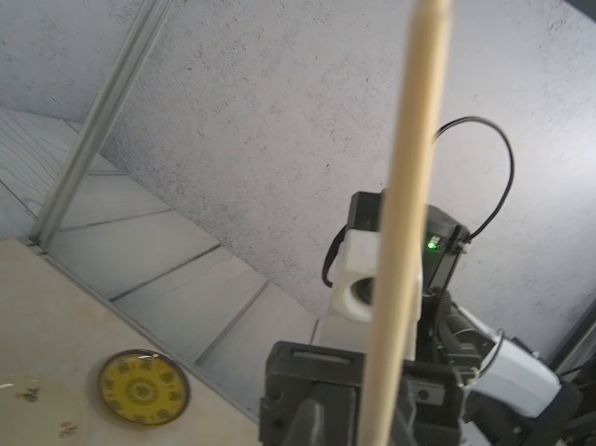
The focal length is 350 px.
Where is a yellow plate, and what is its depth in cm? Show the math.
Location: (144, 387)
Edge pixels: (98, 377), (189, 398)
Apparent size = √((189 − 98)² + (398 − 377)²) = 93 px
Actual size ≈ 14.7 cm
Distance from the camera = focal length × actual size ÷ apparent size = 350 × 14.7 ÷ 93 = 55.3 cm
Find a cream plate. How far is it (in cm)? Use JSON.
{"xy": [8, 429], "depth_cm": 43.6}
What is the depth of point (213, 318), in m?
0.75
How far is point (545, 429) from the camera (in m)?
0.43
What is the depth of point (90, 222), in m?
0.76
